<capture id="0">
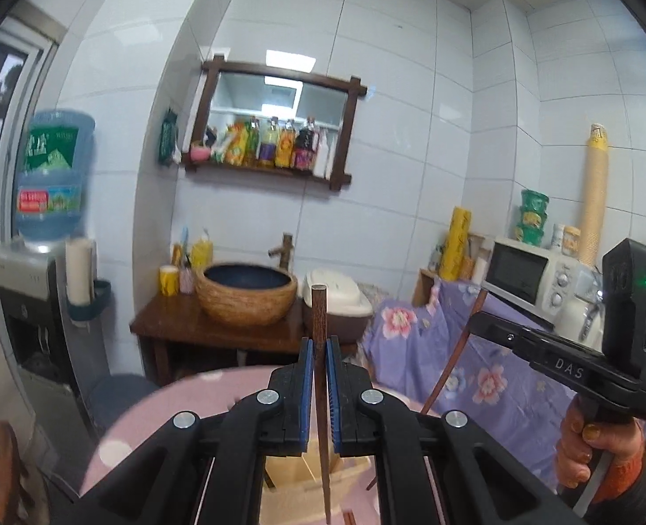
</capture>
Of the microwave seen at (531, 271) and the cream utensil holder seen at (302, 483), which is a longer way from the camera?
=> The microwave
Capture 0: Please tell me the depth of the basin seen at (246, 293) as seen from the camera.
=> 80.7cm
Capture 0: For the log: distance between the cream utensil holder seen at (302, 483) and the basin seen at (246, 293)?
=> 63.8cm
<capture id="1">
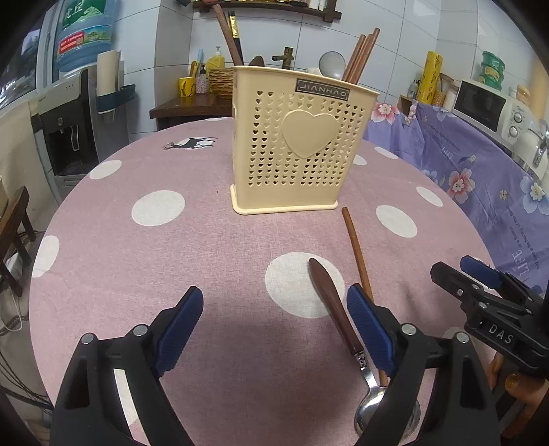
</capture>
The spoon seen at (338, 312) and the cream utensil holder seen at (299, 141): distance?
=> 15.3cm
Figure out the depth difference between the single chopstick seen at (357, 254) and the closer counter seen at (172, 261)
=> 3.0cm
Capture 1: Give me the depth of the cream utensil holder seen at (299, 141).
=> 18.3cm
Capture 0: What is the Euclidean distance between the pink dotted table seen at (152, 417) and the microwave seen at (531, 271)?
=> 125.1cm
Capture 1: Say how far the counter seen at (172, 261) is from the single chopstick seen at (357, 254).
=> 18.1cm
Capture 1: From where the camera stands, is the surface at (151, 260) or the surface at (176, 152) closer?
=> The surface at (151, 260)
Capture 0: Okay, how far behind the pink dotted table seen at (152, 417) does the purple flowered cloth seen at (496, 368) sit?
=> 36.6cm
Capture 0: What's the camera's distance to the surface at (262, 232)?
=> 120.0cm
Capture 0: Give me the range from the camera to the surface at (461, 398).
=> 86.0cm
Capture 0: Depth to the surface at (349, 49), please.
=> 105.6cm
